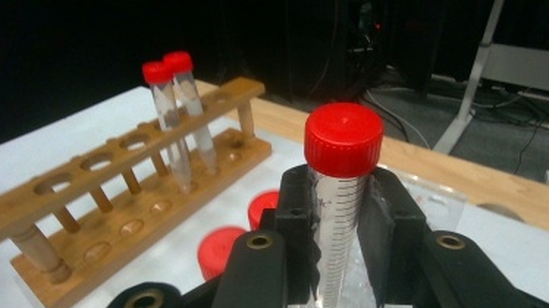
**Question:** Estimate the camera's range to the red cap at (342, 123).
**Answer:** 2.8 in

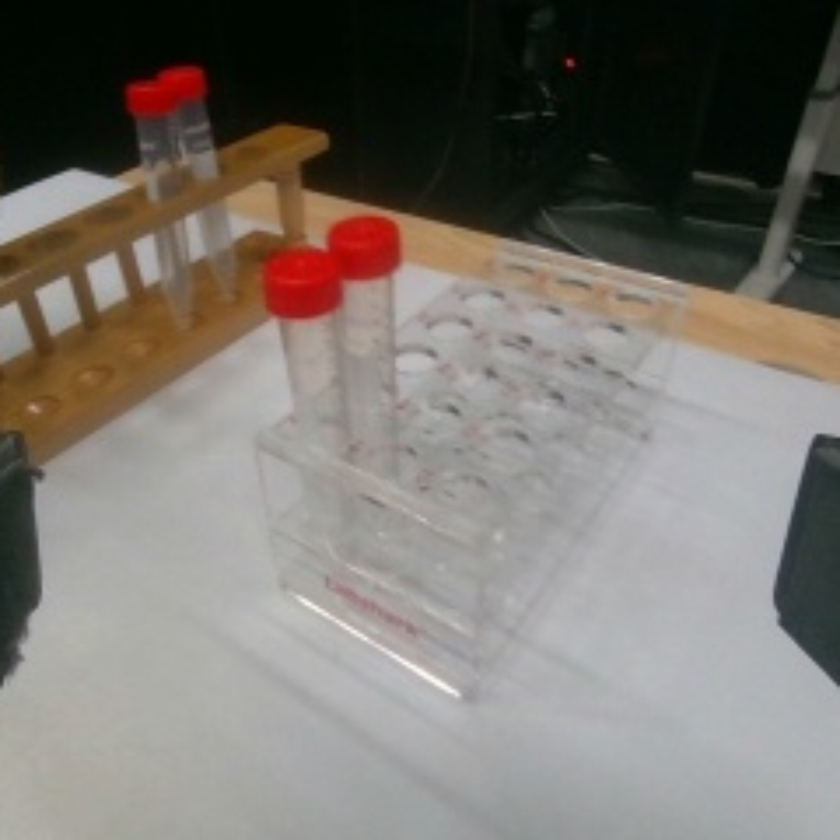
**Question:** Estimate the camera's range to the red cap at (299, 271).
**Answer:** 7.7 in

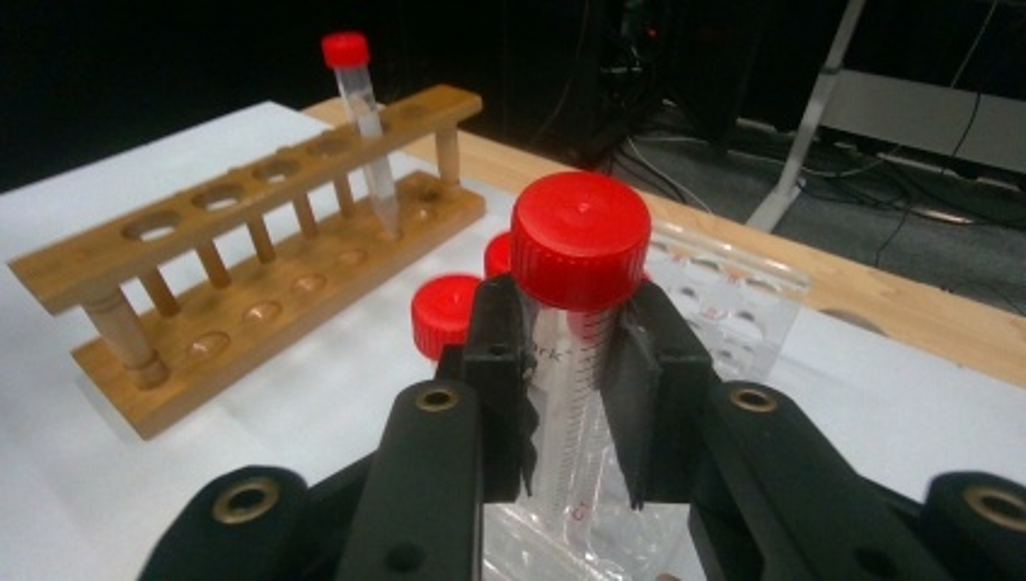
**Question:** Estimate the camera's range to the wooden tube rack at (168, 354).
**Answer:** 10.0 in

